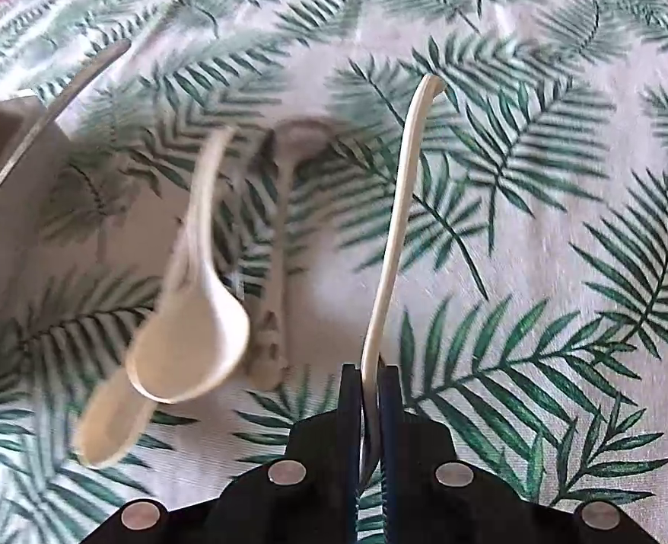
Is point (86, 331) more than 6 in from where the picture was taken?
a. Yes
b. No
a
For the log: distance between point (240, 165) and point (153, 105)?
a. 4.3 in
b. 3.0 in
a
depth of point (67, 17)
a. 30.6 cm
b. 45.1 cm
b
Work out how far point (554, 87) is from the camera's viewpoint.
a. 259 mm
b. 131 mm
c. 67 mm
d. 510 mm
a
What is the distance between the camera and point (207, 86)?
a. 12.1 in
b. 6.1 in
a
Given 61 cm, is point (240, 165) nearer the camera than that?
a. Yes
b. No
a
